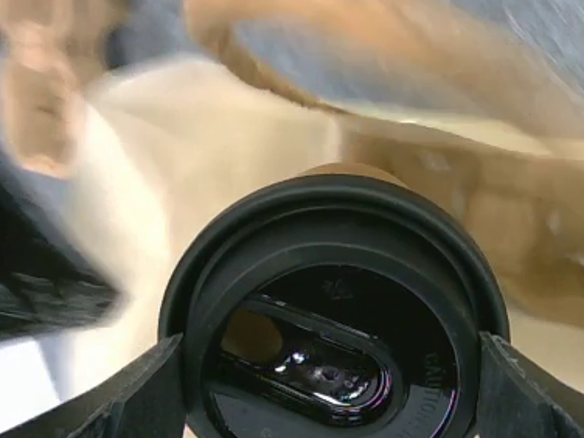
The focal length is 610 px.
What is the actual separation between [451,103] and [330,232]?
12.12 inches

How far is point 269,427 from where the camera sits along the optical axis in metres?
0.148

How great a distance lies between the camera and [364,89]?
455mm

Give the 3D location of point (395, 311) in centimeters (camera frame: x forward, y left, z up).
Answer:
(13.7, -2.4, -2.1)

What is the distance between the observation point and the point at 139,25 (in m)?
0.569

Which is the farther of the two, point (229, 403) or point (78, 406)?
point (229, 403)

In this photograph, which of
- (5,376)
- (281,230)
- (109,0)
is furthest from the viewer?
(5,376)

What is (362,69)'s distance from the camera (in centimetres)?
45.3

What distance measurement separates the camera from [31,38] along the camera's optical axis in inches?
20.86

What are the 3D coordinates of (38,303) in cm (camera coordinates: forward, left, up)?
(17.7, 7.2, -2.4)

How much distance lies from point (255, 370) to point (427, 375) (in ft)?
0.136

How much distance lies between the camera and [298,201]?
0.463 ft

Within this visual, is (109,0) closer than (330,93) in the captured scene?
No

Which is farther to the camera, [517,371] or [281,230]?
[281,230]

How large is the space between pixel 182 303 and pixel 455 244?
0.067 m

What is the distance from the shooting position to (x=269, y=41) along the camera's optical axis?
19.46 inches

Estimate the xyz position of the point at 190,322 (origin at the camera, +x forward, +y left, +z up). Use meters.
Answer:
(0.143, 0.024, -0.024)

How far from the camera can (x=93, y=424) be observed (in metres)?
0.091

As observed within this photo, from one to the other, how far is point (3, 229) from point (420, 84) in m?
0.321

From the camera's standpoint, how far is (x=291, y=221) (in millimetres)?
141

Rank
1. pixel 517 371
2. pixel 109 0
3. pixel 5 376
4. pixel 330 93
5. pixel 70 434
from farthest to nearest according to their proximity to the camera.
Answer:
pixel 5 376
pixel 109 0
pixel 330 93
pixel 517 371
pixel 70 434

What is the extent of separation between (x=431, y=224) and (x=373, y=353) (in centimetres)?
3.2
